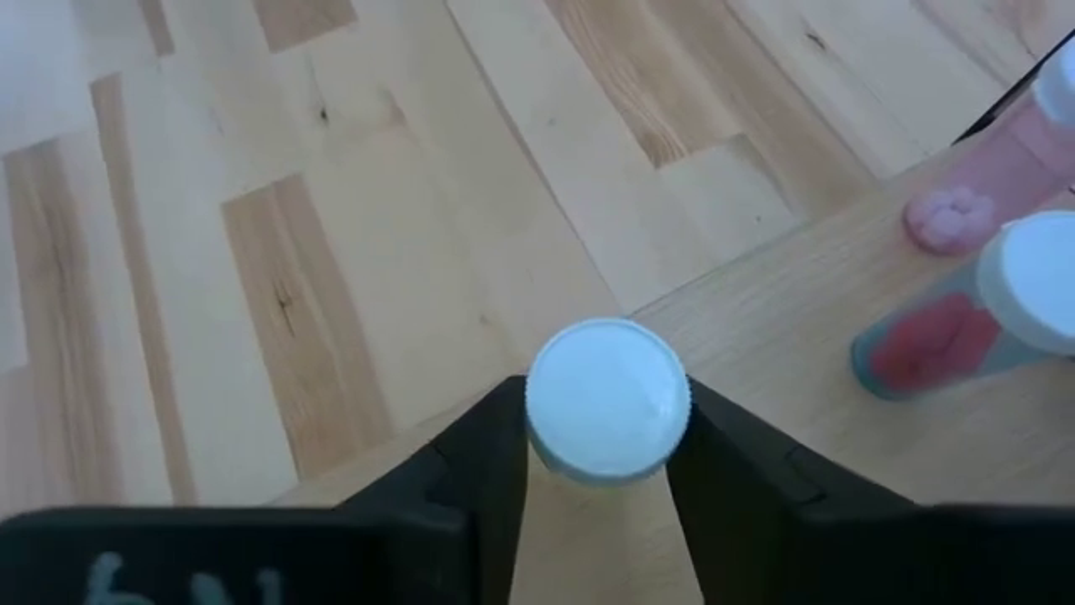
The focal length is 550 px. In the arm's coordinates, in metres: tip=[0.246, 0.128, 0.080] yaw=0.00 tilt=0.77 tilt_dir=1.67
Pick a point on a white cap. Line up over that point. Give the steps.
White cap: pixel (608, 400)
Where the gripper would land: (599, 398)
Gap right in the picture ≈ 0.001 m
Gap up in the picture ≈ -0.005 m
Picture right, in the arm's axes = (cos(yaw), sin(yaw)) = (cos(0.00), sin(0.00)) = (1.000, 0.000)
Picture up, in the arm's axes = (-sin(yaw), cos(yaw)) = (0.000, 1.000)
Move = gap right · picture right + gap up · picture up = 0.001 · (1.000, 0.000) + (-0.005) · (0.000, 1.000) = (0.001, -0.005) m
Goal = tip + move = (0.246, 0.128) + (0.001, -0.005) = (0.247, 0.123) m
Distance to move = √(0.001² + (-0.005)²) = 0.005 m
Lined up to begin with (within 0.02 m)? 0.005 < 0.02, so yes
